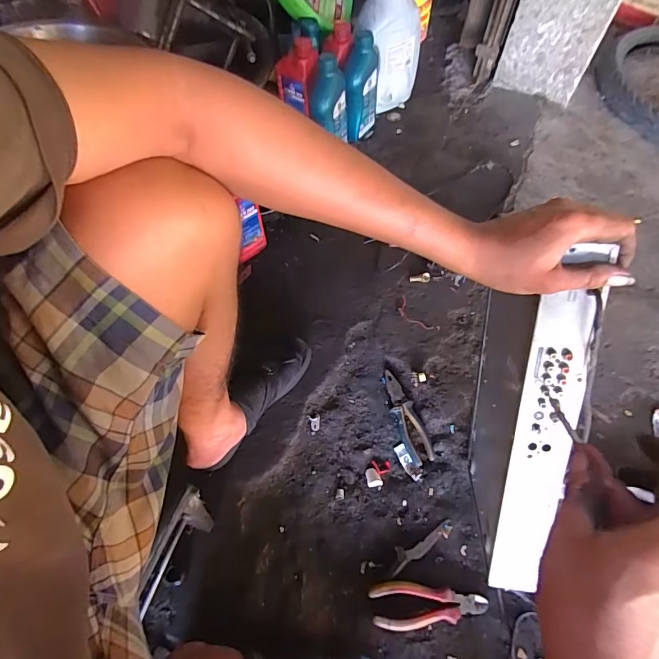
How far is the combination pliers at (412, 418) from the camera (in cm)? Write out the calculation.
Edges: (388, 368), (431, 462)
Physical size parallel to the image plane: about 19.2 cm
Size in the image = sqrt((431 - 388)^2 + (462 - 368)^2) = 103 px
Focal length: about 420 px
Depth = focal length * physical size / size in the image = 420 * 19.2 / 103 = 78.3 cm
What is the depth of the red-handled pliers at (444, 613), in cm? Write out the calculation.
Edges: (369, 598), (486, 598)
Physical size parallel to the image plane: about 17.7 cm
Size in the image = 486 - 369 = 117 px
Depth = focal length * physical size / size in the image = 420 * 17.7 / 117 = 63.5 cm
